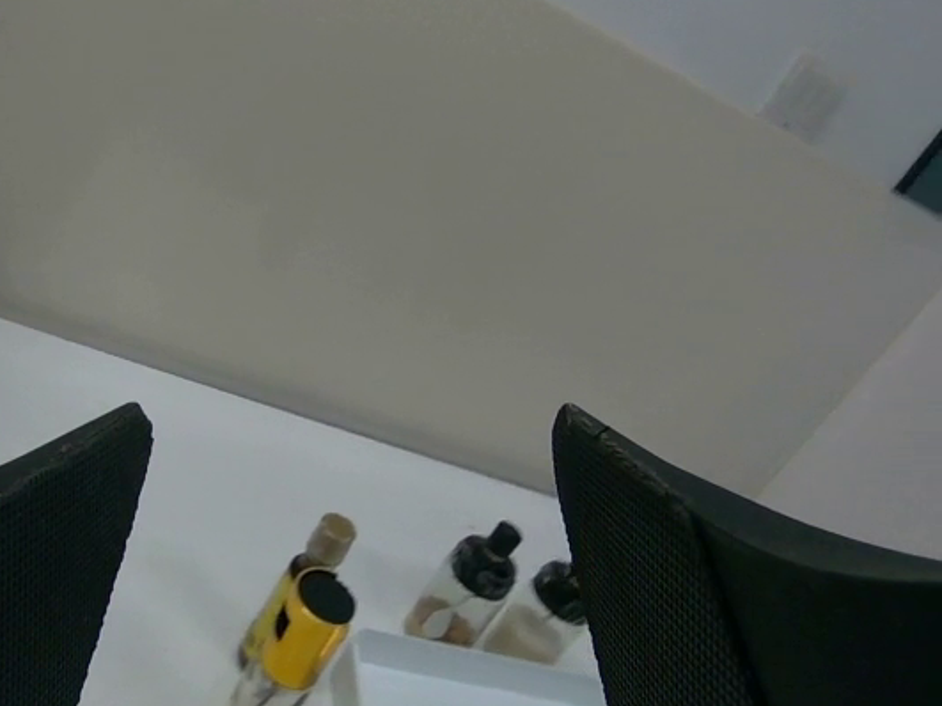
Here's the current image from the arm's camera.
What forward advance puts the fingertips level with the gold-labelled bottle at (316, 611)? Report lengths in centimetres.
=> 4 centimetres.
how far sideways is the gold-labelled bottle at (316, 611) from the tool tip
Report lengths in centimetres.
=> Left 3 centimetres.
